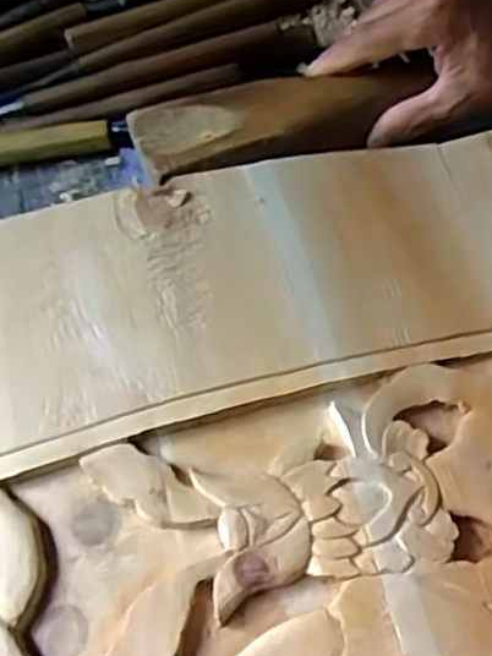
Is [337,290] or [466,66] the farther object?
[466,66]

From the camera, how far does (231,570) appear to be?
31.5cm

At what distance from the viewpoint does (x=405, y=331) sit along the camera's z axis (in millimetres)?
385

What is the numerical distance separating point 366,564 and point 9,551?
146mm

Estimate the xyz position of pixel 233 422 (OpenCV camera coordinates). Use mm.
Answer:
(-5, 44, 360)

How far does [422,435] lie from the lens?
1.150 ft

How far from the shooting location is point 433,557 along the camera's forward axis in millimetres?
316

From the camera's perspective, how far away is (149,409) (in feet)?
1.18

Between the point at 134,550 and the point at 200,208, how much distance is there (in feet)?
0.59

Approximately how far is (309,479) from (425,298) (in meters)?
0.12

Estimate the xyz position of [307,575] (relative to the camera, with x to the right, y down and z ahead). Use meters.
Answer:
(0.025, 0.103, 0.317)

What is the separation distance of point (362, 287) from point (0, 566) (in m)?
0.21

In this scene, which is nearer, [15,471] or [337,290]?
[15,471]

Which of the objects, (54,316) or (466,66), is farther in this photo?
(466,66)

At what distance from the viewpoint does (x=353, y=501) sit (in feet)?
1.08

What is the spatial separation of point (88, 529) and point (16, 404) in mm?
68

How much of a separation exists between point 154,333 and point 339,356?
0.09m

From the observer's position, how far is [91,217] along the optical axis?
425 mm

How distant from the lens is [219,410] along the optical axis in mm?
358

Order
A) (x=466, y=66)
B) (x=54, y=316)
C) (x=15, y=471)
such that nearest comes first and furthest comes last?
(x=15, y=471), (x=54, y=316), (x=466, y=66)

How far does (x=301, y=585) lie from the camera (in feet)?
1.04

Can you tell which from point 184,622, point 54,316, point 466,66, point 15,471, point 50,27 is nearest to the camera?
point 184,622

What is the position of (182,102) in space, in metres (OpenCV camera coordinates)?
(-0.034, -0.131, 0.498)
